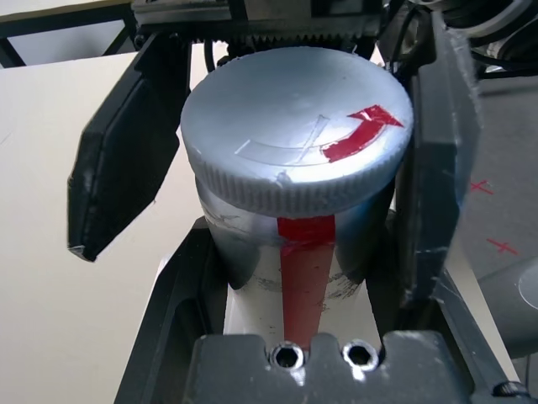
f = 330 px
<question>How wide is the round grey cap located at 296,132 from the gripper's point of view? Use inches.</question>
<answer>1.9 inches</answer>
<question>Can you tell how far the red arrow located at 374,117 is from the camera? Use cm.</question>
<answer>7.0 centimeters</answer>
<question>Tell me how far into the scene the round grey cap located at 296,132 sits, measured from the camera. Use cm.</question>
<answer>6.8 centimeters</answer>
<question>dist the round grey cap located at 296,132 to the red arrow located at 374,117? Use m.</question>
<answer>0.017 meters</answer>
